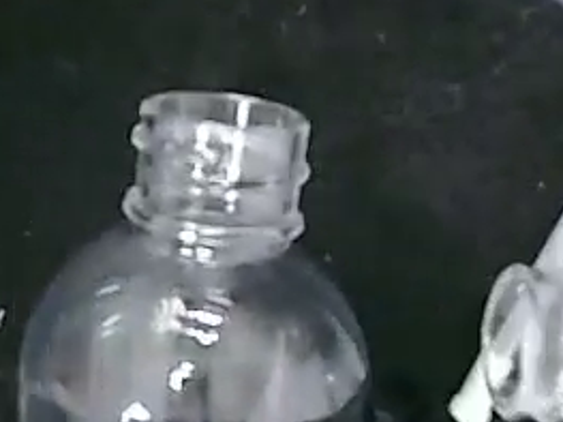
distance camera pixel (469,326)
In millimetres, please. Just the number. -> 143
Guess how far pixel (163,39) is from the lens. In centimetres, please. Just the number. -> 12.5
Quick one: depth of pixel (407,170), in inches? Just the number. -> 5.3
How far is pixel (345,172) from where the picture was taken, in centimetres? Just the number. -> 13.3
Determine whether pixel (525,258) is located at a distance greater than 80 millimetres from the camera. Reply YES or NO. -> YES.
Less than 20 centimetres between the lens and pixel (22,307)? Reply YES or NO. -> YES.
